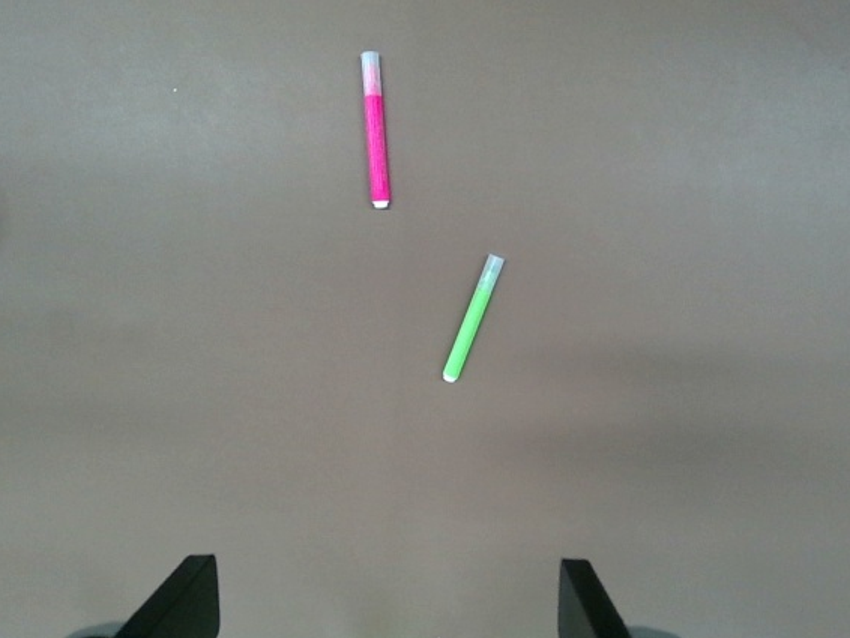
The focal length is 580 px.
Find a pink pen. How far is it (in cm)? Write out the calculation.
Location: (371, 59)
Edge pixels: (369, 51), (381, 207)
Size in the image = √((381 - 369)² + (207 - 51)²) = 156 px
True size ≈ 13.4 cm
Distance from the camera = focal length × true size / size in the image = 580 × 13.4 / 156 = 49.8 cm
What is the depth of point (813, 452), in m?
0.615
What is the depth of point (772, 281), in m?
0.568
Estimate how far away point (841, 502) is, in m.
0.630
